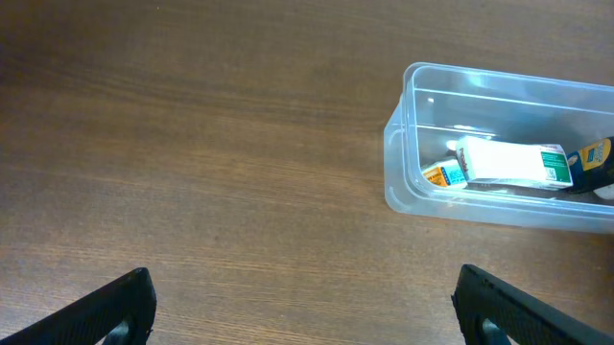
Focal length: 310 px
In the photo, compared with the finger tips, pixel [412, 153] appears higher.
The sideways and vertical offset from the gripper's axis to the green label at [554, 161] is 283 millimeters to the right and 70 millimeters down.
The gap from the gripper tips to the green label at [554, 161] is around 386 millimeters.
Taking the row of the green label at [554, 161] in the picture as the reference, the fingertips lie below it.
